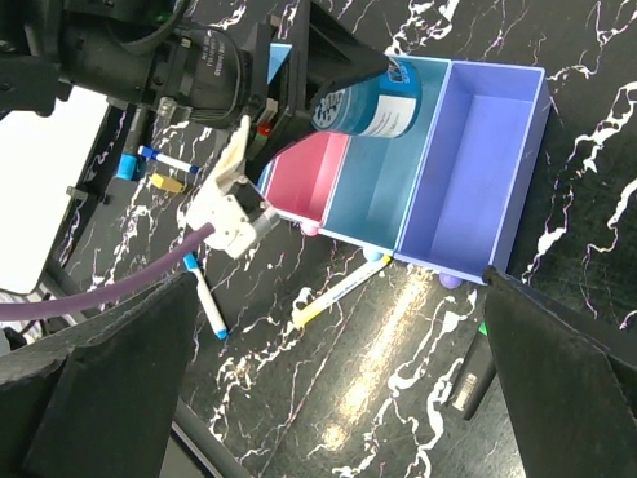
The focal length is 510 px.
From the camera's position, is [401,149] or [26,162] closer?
[401,149]

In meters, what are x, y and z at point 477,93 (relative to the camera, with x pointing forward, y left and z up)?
(0.444, -0.143, 0.131)

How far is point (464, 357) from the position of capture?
43.9 centimetres

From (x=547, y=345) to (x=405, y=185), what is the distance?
389 millimetres

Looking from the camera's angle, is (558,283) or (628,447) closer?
(628,447)

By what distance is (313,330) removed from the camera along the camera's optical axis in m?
0.525

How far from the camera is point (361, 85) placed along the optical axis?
36.4 cm

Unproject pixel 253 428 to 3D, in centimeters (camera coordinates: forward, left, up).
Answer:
(54.9, 6.8, -20.1)

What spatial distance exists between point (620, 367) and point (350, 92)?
1.025 feet

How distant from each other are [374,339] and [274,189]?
17.3 centimetres

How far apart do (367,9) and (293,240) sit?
265mm

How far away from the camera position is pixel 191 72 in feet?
1.004

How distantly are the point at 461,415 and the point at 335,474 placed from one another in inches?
5.76

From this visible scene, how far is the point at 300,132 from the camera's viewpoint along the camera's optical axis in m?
0.306

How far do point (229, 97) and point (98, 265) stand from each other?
1.648ft

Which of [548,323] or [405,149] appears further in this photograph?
[405,149]

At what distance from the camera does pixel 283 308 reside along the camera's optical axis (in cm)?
54.8

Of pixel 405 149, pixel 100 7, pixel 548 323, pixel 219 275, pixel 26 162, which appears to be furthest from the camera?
pixel 26 162

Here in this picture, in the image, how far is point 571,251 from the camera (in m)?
0.401

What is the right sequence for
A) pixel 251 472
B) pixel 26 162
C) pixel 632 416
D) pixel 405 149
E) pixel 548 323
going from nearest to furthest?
pixel 632 416 < pixel 548 323 < pixel 405 149 < pixel 251 472 < pixel 26 162

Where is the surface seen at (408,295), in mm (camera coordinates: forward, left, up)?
(473, -85, -52)

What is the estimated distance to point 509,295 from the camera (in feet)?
0.416

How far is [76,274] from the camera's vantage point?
2.480 ft
